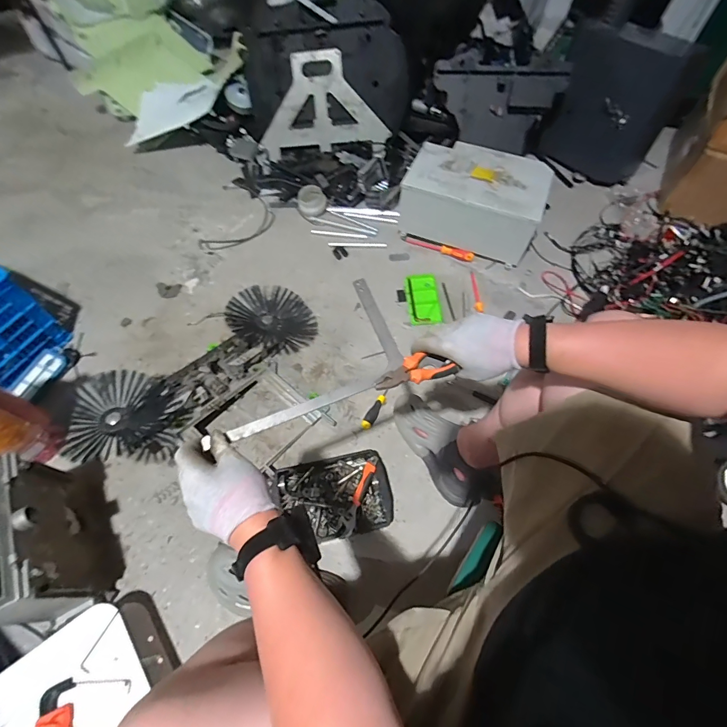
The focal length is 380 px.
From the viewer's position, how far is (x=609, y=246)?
4.426 ft

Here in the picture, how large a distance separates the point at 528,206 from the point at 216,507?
117.4 cm

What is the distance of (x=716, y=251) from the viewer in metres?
1.182

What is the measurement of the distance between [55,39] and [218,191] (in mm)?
1302

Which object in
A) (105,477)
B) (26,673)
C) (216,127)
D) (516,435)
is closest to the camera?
(516,435)

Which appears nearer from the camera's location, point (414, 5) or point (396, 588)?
point (396, 588)

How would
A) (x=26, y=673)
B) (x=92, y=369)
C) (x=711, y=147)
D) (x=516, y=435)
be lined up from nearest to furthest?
(x=516, y=435), (x=26, y=673), (x=92, y=369), (x=711, y=147)

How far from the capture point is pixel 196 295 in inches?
48.49

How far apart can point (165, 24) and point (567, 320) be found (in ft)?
7.408

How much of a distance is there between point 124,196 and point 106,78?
25.39 inches

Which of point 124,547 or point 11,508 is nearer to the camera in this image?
point 11,508

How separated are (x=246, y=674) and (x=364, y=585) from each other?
0.492 metres

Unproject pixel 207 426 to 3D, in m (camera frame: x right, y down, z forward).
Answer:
(-0.407, 0.165, 0.999)

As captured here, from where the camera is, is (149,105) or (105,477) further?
(149,105)

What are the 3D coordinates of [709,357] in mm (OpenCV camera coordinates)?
(357, -6, 395)

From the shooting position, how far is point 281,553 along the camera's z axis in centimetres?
39.9

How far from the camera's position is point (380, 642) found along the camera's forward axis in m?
0.431

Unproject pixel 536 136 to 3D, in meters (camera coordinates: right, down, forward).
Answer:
(0.675, -0.886, 1.491)

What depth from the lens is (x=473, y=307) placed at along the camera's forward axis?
125.2 centimetres

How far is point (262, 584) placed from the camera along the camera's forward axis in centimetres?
37.5

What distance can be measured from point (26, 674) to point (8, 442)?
473 millimetres

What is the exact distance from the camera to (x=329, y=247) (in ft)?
4.462

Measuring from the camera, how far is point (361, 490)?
2.845ft
